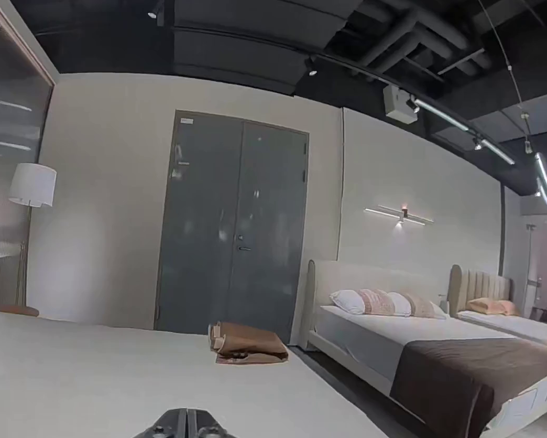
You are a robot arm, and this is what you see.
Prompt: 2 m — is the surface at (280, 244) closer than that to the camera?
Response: no

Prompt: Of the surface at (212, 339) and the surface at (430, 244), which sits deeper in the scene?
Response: the surface at (430, 244)

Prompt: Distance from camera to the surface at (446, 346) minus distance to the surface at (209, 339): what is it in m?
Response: approximately 0.46 m

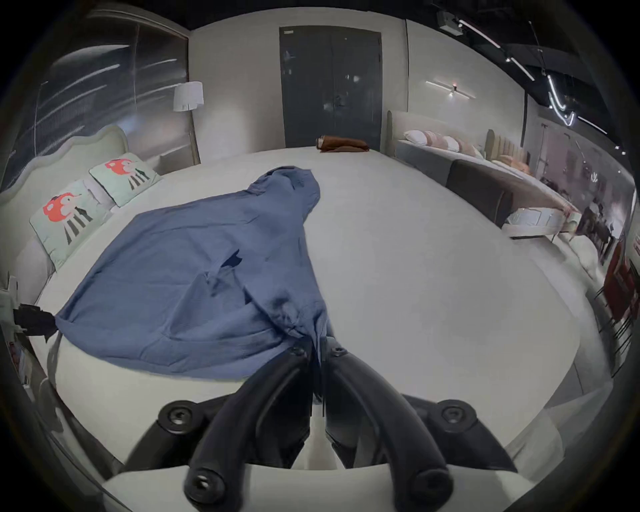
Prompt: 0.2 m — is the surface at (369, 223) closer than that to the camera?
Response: no

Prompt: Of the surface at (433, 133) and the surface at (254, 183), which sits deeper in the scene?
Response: the surface at (433, 133)

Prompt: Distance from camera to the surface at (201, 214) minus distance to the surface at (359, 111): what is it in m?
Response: approximately -1.90 m

